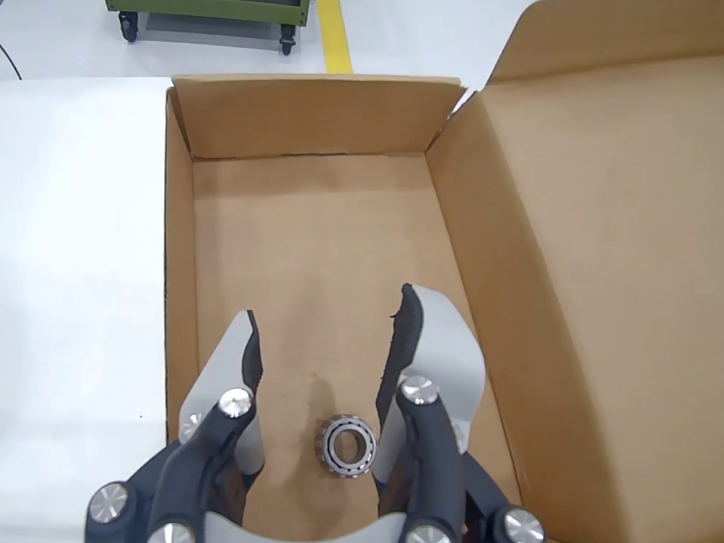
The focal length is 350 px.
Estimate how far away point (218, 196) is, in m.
0.263
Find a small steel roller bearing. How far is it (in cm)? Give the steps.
Position in the image: (348, 448)
Edges: (334, 473), (358, 417)
Size in pixels = √((358 − 334)² + (473 − 417)²) = 61 px
Actual size ≈ 3.5 cm
Depth = focal length × actual size ÷ size in pixels = 350 × 3.5 ÷ 61 = 20.1 cm
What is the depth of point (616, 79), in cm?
22.2
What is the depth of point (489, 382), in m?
0.232
